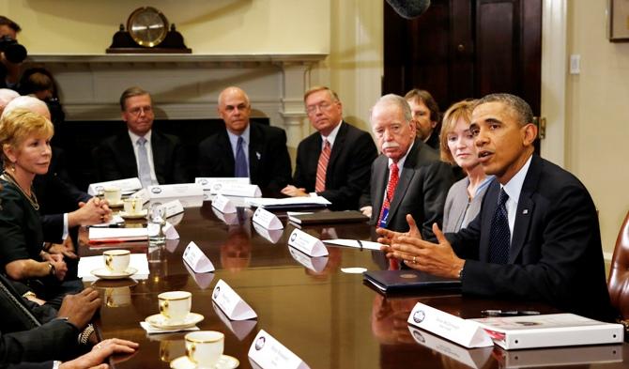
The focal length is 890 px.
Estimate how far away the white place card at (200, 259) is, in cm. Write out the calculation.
Endpoints: (188, 243), (213, 272)
Physical span ≈ 11.9 cm
Span in pixels = √((213 − 188)² + (272 − 243)²) = 38 px
Distance = focal length × physical span / span in pixels = 890 × 11.9 / 38 = 278.7 cm
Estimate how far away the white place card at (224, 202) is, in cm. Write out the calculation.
Endpoints: (212, 198), (236, 212)
Physical span ≈ 13.3 cm
Span in pixels = √((236 − 212)² + (212 − 198)²) = 28 px
Distance = focal length × physical span / span in pixels = 890 × 13.3 / 28 = 422.8 cm
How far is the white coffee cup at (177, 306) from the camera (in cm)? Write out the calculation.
Endpoints: (158, 305), (191, 305)
Physical span ≈ 7.7 cm
Span in pixels = 191 − 158 = 33 px
Distance = focal length × physical span / span in pixels = 890 × 7.7 / 33 = 207.7 cm
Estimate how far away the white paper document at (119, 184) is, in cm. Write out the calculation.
Endpoints: (87, 192), (141, 185)
Physical span ≈ 29.6 cm
Span in pixels = √((141 − 87)² + (192 − 185)²) = 54 px
Distance = focal length × physical span / span in pixels = 890 × 29.6 / 54 = 487.9 cm
